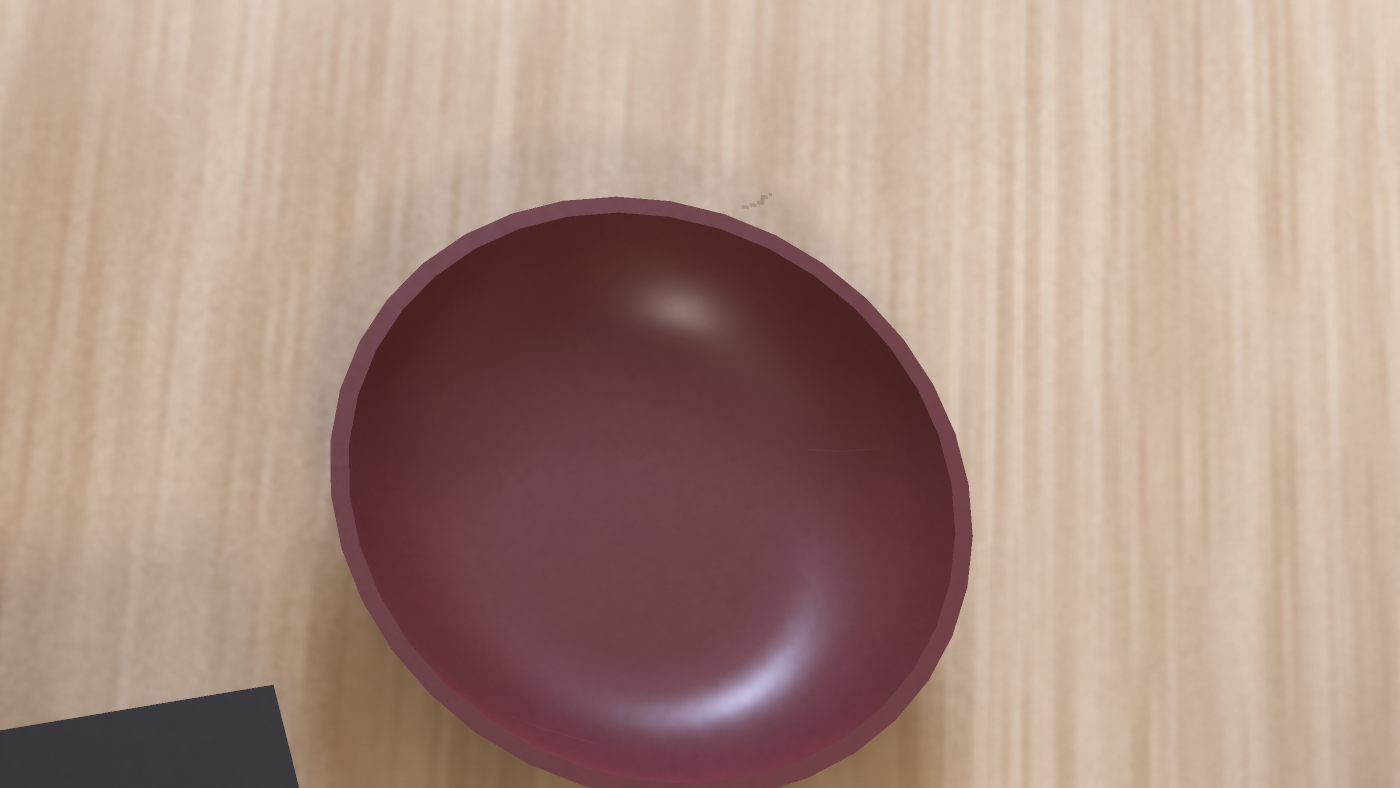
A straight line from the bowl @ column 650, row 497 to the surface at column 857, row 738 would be 5.9 centimetres long.
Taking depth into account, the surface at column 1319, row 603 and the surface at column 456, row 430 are 15.4 centimetres apart.
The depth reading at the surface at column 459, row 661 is 67.8 centimetres.
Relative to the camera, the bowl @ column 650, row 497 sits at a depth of 70.7 centimetres.
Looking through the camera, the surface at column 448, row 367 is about 70.1 centimetres away.
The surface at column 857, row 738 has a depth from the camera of 67.7 centimetres.
